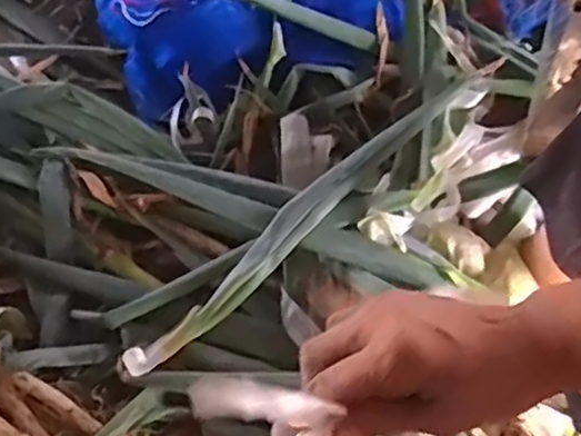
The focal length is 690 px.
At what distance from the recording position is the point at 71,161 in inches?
33.04

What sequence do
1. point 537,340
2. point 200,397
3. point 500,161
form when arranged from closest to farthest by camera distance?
point 537,340 < point 200,397 < point 500,161

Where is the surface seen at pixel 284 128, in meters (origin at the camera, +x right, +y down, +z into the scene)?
(-0.007, -0.113, 0.869)

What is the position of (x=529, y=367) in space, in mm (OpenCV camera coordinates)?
(110, 69, 319)

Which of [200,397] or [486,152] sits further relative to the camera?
[486,152]

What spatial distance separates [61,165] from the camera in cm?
84.7

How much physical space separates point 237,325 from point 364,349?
446mm

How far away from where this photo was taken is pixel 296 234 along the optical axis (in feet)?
2.404

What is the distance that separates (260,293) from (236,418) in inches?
6.32

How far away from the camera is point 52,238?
83.1cm

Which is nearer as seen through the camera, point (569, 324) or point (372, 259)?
point (569, 324)

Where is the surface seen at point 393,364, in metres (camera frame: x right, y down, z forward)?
(0.046, 0.066, 0.310)

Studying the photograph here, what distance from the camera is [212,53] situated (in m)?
0.930

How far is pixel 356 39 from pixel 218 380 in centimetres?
49.4

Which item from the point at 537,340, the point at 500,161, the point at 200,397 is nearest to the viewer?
the point at 537,340

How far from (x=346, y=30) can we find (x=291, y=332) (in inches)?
16.85

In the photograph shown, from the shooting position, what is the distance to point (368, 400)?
31.3 centimetres

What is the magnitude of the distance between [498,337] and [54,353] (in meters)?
0.535

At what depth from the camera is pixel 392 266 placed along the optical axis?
0.734 meters

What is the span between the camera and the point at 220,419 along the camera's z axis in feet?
2.333

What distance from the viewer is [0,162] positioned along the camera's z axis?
85.8 centimetres

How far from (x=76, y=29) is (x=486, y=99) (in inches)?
23.51

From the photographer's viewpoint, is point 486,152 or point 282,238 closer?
point 282,238
